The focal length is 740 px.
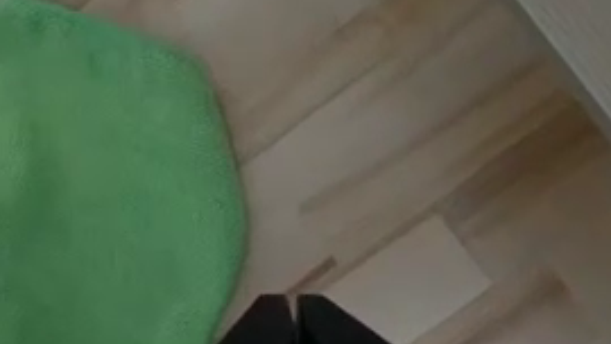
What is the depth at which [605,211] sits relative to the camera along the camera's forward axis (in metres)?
0.340

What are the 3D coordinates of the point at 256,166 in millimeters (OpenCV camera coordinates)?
(-24, -2, 349)

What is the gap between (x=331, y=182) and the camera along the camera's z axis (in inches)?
13.65

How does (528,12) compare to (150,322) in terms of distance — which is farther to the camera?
(150,322)

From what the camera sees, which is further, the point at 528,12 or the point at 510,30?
the point at 510,30

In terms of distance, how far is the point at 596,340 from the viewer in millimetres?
336

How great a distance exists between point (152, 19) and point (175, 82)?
0.040m

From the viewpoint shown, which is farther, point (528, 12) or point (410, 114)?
point (410, 114)

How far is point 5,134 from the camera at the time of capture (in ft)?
1.127

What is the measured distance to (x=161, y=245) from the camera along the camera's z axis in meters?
0.340

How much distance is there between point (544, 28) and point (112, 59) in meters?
0.210

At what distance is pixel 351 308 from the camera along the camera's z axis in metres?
0.342

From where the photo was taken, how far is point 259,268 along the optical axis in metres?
0.346

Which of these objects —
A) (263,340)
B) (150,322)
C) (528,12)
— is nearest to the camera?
(263,340)

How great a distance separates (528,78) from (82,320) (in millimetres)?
234

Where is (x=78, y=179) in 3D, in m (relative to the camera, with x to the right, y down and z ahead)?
(-0.111, 0.004, 0.346)

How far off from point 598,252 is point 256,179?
0.157 m

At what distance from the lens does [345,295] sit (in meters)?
0.343

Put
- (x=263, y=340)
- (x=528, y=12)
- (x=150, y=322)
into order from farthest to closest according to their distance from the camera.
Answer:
1. (x=150, y=322)
2. (x=528, y=12)
3. (x=263, y=340)

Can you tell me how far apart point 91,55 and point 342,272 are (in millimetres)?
157

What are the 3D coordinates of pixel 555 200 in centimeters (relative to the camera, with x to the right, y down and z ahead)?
(11.1, 1.3, 34.1)

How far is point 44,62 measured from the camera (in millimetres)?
347

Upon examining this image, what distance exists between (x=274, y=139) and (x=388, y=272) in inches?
3.21
